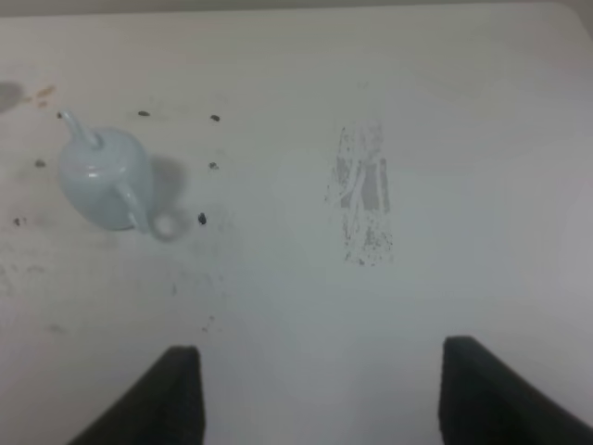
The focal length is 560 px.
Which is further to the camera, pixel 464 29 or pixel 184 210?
pixel 464 29

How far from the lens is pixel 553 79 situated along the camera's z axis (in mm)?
592

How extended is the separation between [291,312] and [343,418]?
8.6 centimetres

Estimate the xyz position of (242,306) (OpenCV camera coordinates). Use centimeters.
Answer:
(-4.3, 6.2, 42.7)

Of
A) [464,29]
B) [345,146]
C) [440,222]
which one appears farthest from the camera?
[464,29]

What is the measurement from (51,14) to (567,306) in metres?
0.656

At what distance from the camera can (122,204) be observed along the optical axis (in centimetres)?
44.7

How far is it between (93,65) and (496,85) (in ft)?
1.419

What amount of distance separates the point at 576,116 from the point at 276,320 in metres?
0.363

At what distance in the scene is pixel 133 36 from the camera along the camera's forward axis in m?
0.662

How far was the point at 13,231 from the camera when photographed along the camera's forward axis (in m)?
0.480

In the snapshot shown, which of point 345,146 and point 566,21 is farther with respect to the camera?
point 566,21

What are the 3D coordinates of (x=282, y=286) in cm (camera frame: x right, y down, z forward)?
(-1.3, 4.8, 43.8)

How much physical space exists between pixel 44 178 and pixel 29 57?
20.3 cm

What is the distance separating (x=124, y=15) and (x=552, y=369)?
0.601m

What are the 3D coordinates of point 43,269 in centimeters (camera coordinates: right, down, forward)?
(-20.4, 3.6, 45.4)

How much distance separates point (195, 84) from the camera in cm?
60.1

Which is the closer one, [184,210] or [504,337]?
[504,337]

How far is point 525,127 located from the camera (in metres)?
0.547

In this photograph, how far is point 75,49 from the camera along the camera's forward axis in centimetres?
64.7

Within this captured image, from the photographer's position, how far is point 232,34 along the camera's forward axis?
0.659 metres

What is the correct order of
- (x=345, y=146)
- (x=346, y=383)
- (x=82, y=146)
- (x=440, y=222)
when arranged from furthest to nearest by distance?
1. (x=345, y=146)
2. (x=440, y=222)
3. (x=82, y=146)
4. (x=346, y=383)

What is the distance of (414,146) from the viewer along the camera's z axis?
1.752 feet
